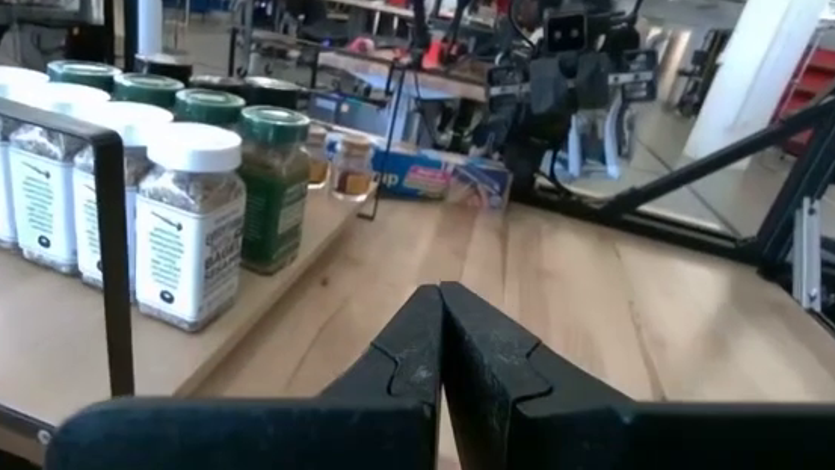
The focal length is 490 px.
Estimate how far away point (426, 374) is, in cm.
6.5
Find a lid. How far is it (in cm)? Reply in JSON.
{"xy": [192, 147], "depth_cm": 20.5}
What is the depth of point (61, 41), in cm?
314.5
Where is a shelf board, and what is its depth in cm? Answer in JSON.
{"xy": [8, 318], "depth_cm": 24.4}
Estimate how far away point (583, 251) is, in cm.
56.5
